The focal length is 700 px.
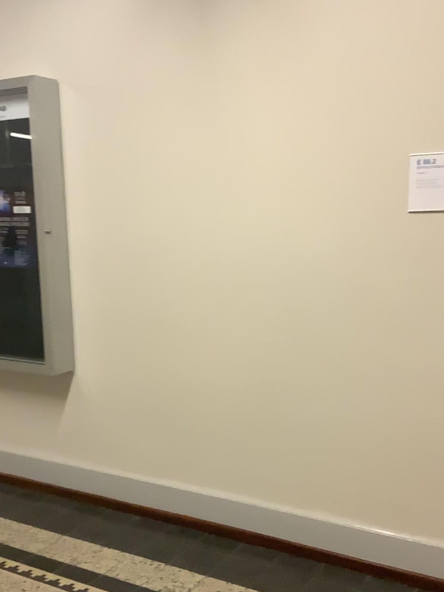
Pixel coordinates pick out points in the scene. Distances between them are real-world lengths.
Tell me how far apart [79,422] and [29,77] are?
182 centimetres

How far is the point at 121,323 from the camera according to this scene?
3536mm

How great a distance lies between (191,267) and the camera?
10.8ft

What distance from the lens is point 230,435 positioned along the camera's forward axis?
10.8 feet

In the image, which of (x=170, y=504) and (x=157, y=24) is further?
(x=170, y=504)

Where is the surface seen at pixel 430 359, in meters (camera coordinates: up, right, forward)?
(-0.25, 0.82, 2.76)

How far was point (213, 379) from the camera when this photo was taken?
10.8 feet

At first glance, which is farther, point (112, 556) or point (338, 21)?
point (112, 556)

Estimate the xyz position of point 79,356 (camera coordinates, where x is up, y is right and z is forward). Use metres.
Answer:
(-0.32, -0.76, 3.70)

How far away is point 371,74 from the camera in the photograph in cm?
277

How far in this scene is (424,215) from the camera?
272 centimetres

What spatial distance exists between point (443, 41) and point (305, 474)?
1845 millimetres

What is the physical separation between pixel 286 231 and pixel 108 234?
0.97 meters

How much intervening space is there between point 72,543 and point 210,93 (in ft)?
7.10

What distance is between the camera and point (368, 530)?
9.74 feet

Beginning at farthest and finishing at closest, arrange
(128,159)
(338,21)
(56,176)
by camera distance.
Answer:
(56,176)
(128,159)
(338,21)

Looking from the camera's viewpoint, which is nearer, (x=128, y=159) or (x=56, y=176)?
(x=128, y=159)

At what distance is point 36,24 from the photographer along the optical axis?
11.8 feet

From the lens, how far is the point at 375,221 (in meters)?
2.83

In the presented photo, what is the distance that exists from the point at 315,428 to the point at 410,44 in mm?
1592

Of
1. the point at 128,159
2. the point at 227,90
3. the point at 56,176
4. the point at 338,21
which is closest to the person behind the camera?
the point at 338,21

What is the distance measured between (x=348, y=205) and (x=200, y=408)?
120 centimetres

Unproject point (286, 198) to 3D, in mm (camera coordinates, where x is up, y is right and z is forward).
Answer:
(412, 273, 3011)
